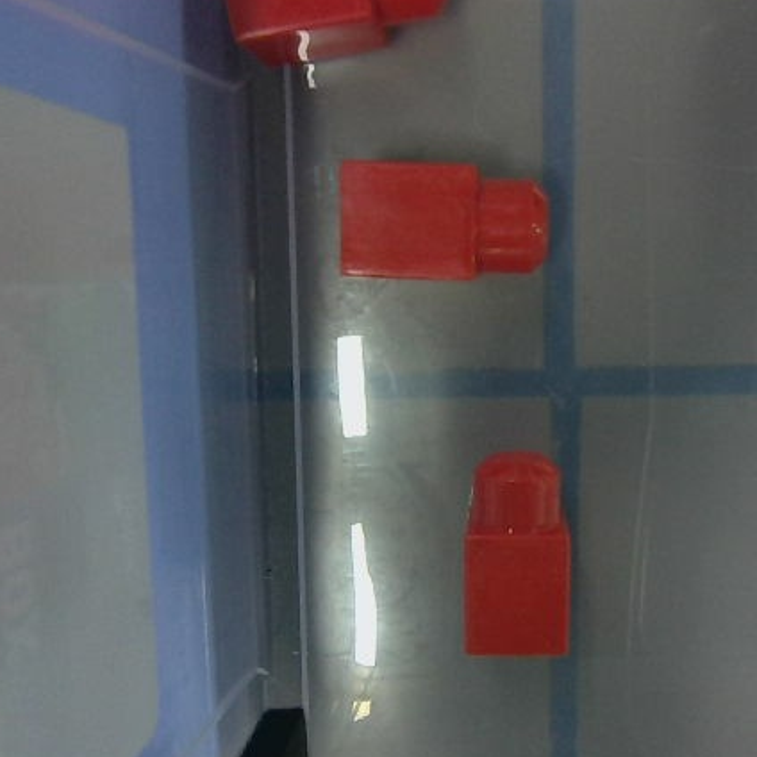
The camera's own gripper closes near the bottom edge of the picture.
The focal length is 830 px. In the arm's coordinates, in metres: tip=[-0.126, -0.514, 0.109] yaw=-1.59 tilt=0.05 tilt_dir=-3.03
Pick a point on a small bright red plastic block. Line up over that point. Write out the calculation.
Small bright red plastic block: pixel (518, 557)
Going straight down, the gripper lands at: (533, 578)
Gap right in the picture ≈ -0.004 m
Gap up in the picture ≈ 0.006 m
Picture right, in the arm's axes = (cos(yaw), sin(yaw)) = (cos(-1.59), sin(-1.59)) = (-0.019, -1.000)
Picture up, in the arm's axes = (-sin(yaw), cos(yaw)) = (1.000, -0.019)
Move = gap right × picture right + gap up × picture up = -0.004 × (-0.019, -1.000) + 0.006 × (1.000, -0.019) = (0.006, 0.004) m
New position = tip + move = (-0.126, -0.514) + (0.006, 0.004) = (-0.120, -0.510) m
Length of the move = √(0.006² + 0.004²) = 0.007 m
Already lined up (within 0.02 m)? 0.007 < 0.02, so yes
